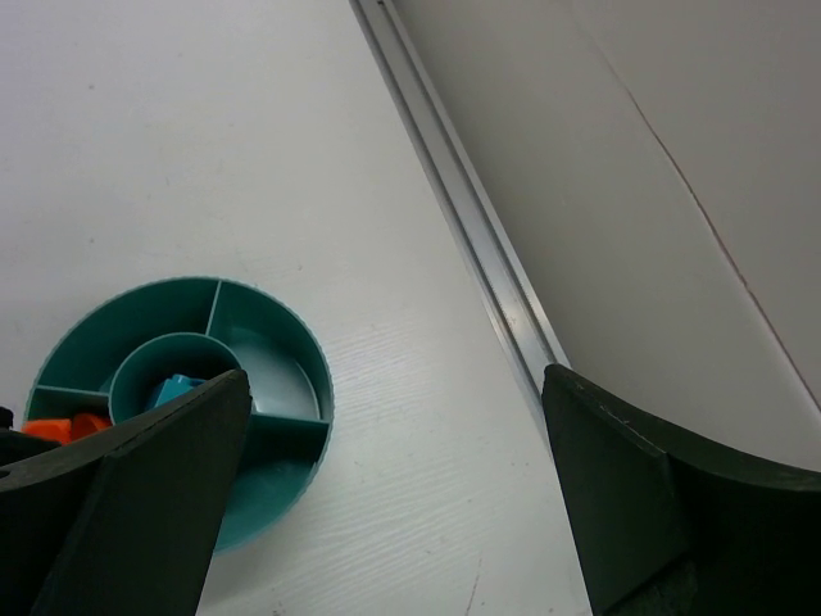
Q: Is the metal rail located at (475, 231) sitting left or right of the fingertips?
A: right
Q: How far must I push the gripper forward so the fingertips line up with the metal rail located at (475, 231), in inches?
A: 11.2
